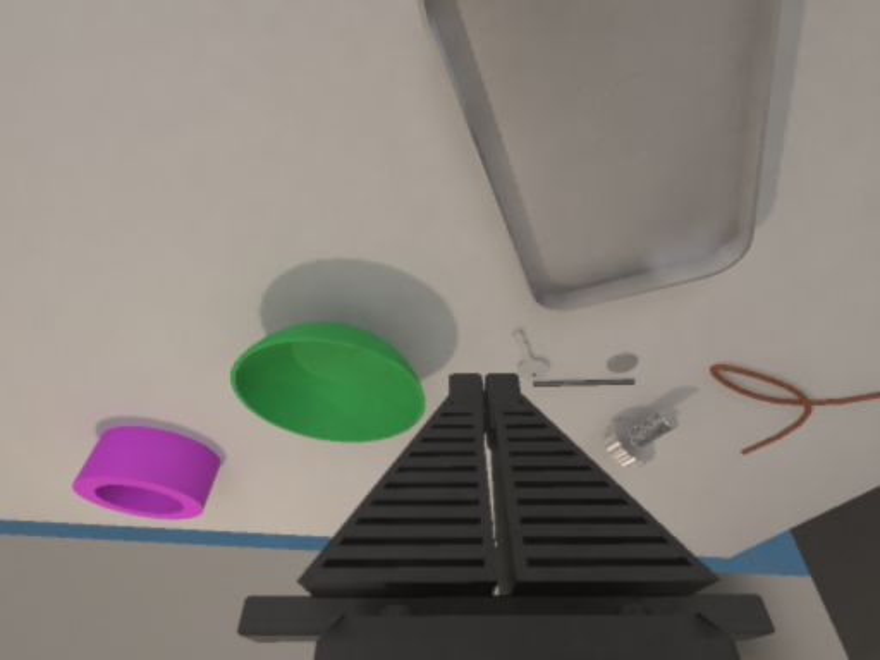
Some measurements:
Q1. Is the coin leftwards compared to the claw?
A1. nope

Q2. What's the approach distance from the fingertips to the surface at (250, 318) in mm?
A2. 128

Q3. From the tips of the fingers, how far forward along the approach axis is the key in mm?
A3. 118

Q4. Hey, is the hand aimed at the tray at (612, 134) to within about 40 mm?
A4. nope

